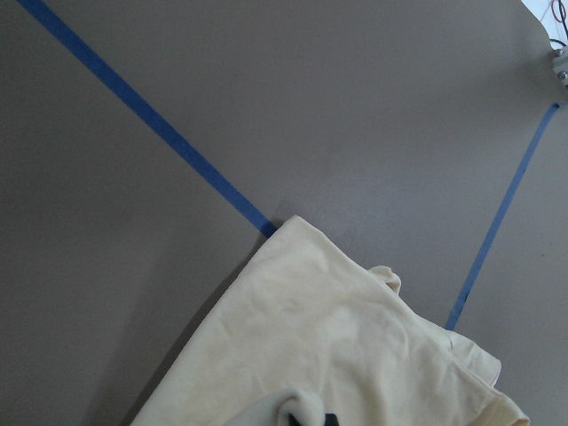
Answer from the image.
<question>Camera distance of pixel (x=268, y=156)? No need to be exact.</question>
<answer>11 inches</answer>
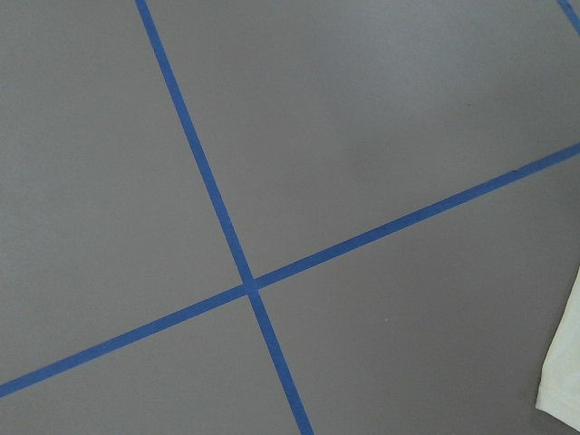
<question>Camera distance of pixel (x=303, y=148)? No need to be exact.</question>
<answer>16 inches</answer>
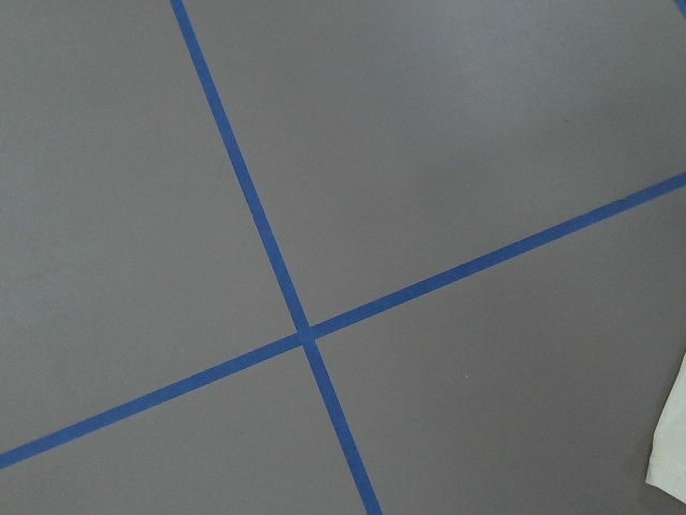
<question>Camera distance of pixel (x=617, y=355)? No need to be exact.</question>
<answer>14 inches</answer>
